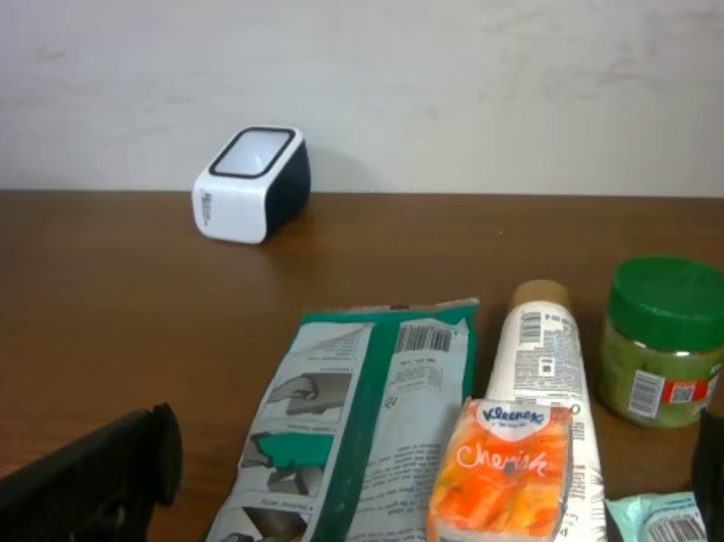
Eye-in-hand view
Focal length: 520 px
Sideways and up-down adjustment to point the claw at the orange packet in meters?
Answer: 0.034 right, 0.108 down
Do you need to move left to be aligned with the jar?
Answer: No
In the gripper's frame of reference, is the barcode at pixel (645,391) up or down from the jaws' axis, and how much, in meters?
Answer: 0.123 down
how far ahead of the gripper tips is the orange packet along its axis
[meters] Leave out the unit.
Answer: 0.089
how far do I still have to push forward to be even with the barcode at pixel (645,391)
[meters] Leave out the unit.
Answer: 0.164
